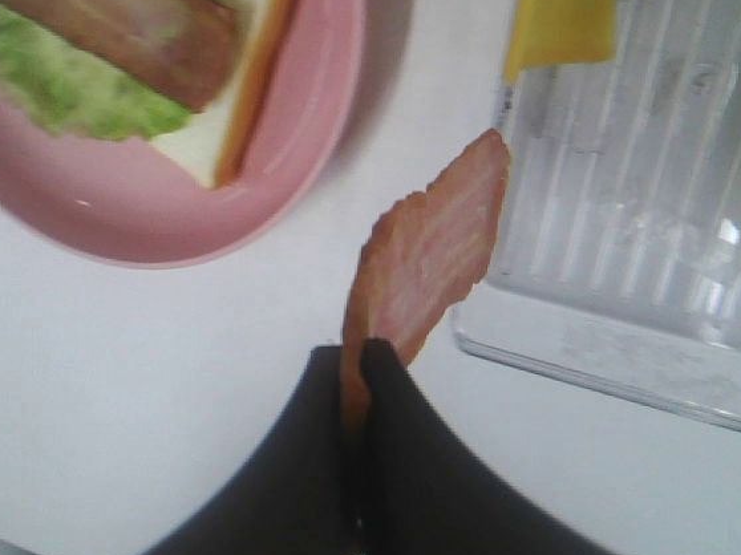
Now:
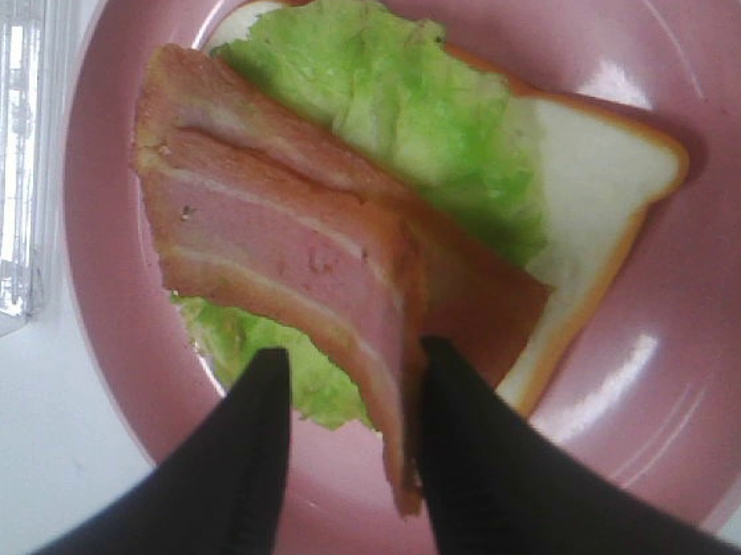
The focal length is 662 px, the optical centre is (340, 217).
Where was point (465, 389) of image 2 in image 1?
on the gripper
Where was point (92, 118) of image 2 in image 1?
out of view
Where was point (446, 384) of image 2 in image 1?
on the gripper
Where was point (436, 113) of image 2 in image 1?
out of view
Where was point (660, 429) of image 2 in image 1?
[316, 108]
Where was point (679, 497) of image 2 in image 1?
[319, 136]
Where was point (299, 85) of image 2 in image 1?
out of view
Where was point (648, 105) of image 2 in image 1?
out of view
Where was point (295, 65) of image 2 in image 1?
out of view
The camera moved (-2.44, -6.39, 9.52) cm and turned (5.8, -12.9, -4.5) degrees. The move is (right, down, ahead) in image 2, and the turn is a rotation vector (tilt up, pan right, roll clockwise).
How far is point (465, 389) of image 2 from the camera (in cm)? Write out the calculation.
Same point in image 1: it moves with the camera, so can't triangulate
Estimated depth ≈ 9.7 cm
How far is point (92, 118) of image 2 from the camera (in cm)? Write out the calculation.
Same point in image 1: out of view, so can't triangulate
Estimated depth ≈ 21.3 cm
